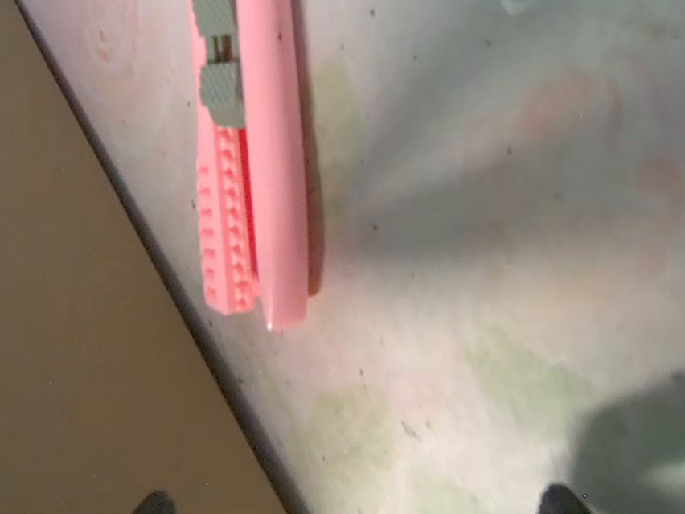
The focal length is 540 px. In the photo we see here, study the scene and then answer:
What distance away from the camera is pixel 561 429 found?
10.1cm

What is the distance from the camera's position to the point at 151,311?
0.176 meters

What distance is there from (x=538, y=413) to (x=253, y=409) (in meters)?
0.095

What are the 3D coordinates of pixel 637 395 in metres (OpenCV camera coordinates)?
(0.048, 0.020, 0.089)

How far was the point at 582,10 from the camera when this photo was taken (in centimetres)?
7.7

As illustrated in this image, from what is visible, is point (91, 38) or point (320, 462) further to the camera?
point (91, 38)

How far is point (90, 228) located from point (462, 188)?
0.132 meters

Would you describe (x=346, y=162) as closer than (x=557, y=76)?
No

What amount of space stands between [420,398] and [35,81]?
173mm

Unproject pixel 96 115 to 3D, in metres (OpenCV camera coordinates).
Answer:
(-0.088, -0.048, 0.192)

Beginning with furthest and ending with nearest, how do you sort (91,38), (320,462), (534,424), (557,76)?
1. (91,38)
2. (320,462)
3. (534,424)
4. (557,76)

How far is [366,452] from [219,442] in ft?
0.167

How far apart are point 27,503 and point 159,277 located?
0.228 feet

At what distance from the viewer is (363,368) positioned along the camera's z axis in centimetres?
13.2

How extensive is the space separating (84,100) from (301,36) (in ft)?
0.381

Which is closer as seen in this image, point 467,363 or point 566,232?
point 566,232

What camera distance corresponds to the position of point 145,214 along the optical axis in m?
0.186

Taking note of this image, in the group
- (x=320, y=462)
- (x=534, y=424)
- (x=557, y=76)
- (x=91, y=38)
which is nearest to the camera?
(x=557, y=76)

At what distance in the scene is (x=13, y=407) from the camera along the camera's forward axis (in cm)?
14.4

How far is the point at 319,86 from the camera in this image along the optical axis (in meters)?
0.117

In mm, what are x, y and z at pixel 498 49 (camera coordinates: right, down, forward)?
(26, -32, 87)

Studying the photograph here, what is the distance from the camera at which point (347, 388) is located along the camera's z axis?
0.139 meters

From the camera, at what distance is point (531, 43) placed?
8.3 centimetres
